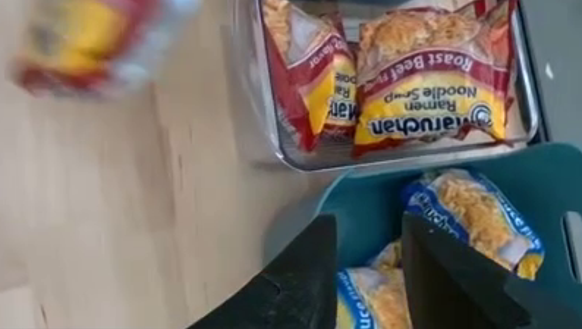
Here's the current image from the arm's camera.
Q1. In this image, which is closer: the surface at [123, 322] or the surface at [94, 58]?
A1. The surface at [94, 58].

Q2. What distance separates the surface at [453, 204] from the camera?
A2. About 0.353 m.

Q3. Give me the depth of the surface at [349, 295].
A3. About 0.342 m.

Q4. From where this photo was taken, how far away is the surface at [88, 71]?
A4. About 0.226 m.

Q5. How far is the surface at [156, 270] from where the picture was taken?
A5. About 0.342 m.

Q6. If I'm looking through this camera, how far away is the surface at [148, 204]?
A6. About 0.346 m.

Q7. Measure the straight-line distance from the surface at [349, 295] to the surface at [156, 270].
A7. About 0.137 m.

